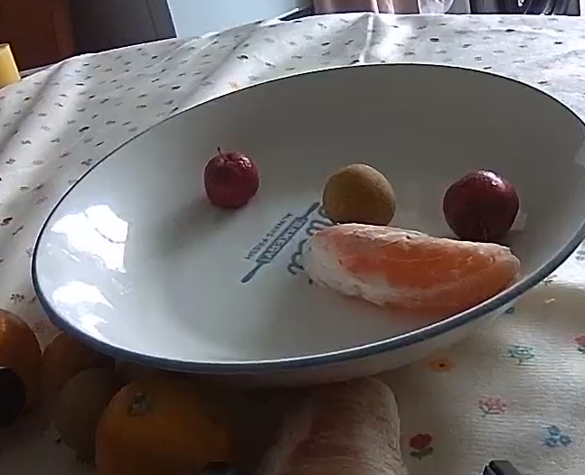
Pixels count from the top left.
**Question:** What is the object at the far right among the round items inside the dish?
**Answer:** A dark red, round fruit

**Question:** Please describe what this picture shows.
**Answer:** The picture shows a white dish with a blue rim holding two small red fruits, a brownish round fruit and a peeled citrus segment, with more fruit in front of it on a patterned tablecloth.

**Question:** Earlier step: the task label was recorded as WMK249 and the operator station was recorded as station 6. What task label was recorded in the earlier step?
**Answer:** WMK249

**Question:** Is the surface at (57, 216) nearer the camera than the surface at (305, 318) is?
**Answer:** no

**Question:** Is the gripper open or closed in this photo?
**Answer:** The gripper appears to be open, as its dark tips are set apart along the bottom of the photo.

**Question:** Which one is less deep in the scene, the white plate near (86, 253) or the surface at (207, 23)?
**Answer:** white plate near (86, 253)

